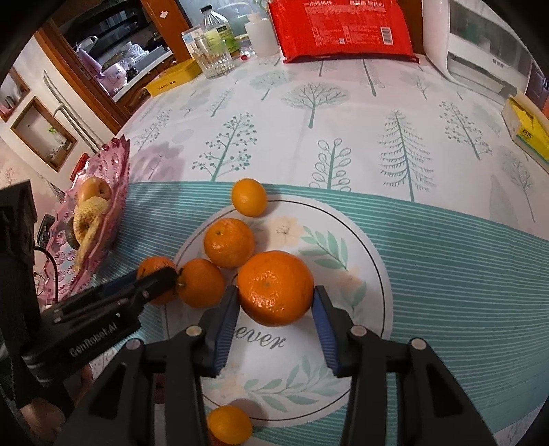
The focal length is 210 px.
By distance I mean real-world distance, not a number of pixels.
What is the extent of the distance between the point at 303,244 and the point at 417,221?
0.104 metres

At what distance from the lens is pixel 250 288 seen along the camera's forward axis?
0.110 meters

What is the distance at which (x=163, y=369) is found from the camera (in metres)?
0.061

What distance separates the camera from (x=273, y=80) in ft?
0.979

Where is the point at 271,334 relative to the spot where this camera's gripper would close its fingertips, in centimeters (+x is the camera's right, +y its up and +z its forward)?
(-0.4, -3.9, 1.9)

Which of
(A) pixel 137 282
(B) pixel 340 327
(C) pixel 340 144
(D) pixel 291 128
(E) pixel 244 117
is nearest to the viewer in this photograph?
(B) pixel 340 327

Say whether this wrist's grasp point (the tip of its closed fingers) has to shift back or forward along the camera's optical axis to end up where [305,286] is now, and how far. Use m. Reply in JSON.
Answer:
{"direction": "back", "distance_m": 0.020}

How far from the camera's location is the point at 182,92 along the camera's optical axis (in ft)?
1.293

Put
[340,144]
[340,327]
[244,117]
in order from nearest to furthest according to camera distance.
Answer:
[340,327] < [340,144] < [244,117]

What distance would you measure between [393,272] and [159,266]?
0.618 ft

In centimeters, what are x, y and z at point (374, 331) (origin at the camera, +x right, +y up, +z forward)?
(7.3, -7.0, 13.0)

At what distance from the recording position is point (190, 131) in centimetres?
28.7

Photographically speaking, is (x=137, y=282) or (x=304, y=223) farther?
(x=304, y=223)

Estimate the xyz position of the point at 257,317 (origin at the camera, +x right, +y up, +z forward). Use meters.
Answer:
(-0.010, -0.045, 0.109)

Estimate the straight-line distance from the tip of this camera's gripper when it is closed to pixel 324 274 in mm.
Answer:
46

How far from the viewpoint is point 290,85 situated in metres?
0.278

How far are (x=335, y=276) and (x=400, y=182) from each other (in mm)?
111

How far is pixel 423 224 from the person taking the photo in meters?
0.149

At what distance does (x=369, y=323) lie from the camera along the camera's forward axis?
0.133 meters

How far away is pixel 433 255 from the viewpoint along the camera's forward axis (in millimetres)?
137

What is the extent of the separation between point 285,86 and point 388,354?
361 millimetres

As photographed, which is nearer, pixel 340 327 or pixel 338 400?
pixel 340 327

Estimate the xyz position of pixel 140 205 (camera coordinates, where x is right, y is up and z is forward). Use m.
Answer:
(-0.188, 0.043, 0.248)

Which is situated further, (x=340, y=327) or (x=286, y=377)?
(x=286, y=377)

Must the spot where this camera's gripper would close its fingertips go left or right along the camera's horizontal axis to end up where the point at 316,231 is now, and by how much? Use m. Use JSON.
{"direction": "right", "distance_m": 0.033}

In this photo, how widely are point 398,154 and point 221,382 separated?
0.897ft

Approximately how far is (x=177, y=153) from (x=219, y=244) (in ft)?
0.662
